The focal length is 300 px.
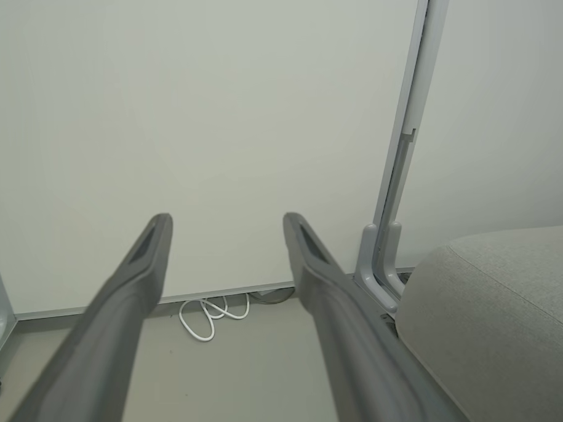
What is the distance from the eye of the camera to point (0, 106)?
1.545 feet

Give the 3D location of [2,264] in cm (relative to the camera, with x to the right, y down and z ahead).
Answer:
(-62.3, 12.3, 58.2)

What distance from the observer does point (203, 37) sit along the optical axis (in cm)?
54.9

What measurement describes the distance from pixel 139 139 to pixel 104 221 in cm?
20.4

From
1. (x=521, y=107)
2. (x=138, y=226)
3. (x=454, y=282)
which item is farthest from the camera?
(x=521, y=107)

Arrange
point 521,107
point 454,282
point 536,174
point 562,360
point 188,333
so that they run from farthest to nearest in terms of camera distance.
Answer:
point 536,174, point 521,107, point 188,333, point 454,282, point 562,360

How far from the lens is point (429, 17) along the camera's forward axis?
0.697 metres

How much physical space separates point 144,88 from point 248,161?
26.8 centimetres

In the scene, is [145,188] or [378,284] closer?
[145,188]

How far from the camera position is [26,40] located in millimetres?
449

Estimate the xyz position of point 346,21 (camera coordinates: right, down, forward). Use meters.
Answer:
(0.137, -0.398, 0.631)

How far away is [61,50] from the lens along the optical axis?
18.68 inches

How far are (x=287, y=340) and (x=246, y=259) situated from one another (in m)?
0.228

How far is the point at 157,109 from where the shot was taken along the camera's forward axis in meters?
0.572

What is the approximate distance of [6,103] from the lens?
473 mm

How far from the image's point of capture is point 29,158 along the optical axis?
0.523 meters

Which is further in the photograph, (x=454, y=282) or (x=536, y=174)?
(x=536, y=174)

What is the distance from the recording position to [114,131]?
55.9 centimetres

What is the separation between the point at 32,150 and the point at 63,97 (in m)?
0.126

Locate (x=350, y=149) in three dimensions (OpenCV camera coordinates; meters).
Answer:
(0.168, -0.151, 0.760)

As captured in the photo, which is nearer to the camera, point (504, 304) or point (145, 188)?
point (504, 304)

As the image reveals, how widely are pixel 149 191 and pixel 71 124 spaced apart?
202 millimetres

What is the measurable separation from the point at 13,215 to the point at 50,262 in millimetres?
132
